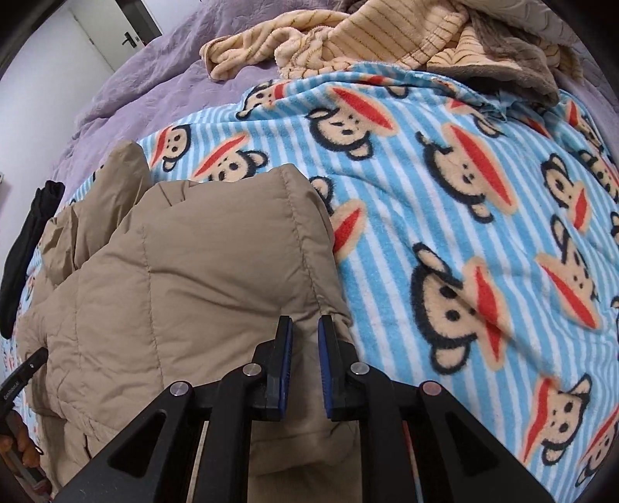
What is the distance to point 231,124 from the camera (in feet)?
0.725

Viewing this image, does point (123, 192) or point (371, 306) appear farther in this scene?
point (123, 192)

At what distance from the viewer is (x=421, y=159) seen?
14.3cm

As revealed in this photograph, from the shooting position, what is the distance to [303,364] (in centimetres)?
10.5

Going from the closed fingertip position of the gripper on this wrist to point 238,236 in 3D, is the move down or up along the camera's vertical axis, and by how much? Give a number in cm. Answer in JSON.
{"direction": "up", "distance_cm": 5.1}

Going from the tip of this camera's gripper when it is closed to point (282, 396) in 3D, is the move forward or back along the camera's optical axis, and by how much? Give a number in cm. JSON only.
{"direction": "back", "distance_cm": 6.1}

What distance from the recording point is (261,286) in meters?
0.116

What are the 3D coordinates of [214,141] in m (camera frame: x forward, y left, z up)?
(0.229, 0.099, 0.138)

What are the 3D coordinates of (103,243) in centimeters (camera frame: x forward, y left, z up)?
(17.0, 19.3, 2.0)

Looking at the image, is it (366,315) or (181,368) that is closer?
(181,368)

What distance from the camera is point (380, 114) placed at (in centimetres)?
16.4

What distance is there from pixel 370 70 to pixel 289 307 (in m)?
0.248

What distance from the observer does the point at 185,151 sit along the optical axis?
0.241 m

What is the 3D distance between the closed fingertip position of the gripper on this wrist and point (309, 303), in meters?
0.022

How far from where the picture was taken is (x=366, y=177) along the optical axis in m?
0.162

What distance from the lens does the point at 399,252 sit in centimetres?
14.0

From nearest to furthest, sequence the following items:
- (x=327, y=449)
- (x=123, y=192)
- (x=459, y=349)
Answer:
(x=327, y=449), (x=459, y=349), (x=123, y=192)

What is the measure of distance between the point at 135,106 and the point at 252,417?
723mm

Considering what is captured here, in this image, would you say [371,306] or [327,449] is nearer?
[327,449]

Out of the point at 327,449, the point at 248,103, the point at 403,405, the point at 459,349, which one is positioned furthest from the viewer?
the point at 248,103

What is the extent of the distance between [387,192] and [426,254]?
0.053m

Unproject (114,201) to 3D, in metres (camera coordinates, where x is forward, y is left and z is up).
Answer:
(0.166, 0.177, 0.059)

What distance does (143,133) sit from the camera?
310mm

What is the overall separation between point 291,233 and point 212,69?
17.67 inches

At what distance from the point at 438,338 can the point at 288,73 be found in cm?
31.7

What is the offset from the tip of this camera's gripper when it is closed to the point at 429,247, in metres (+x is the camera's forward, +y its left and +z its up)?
(0.003, -0.077, 0.047)

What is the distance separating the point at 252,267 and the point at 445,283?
0.111 meters
